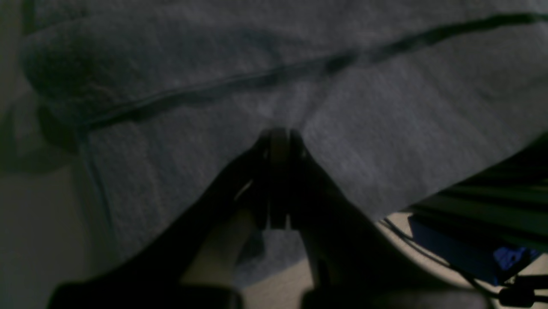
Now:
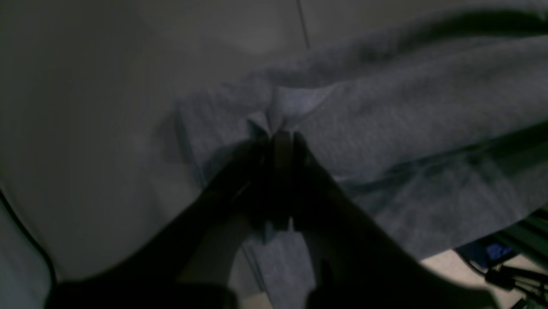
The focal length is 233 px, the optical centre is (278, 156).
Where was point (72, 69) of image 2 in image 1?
out of view
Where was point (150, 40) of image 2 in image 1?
out of view
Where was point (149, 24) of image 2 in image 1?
out of view
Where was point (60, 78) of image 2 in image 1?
out of view
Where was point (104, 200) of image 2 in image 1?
out of view
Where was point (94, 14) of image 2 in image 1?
out of view
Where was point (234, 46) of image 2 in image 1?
out of view
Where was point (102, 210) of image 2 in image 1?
out of view
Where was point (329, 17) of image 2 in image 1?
out of view
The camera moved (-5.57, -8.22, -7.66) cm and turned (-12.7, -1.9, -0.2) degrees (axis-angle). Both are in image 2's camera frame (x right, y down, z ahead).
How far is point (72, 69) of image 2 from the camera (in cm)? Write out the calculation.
In image 1: out of view, so can't triangulate
Depth by eye ≈ 14.3 cm
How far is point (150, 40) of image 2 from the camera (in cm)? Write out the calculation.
In image 1: out of view, so can't triangulate
Depth by eye ≈ 14.5 cm
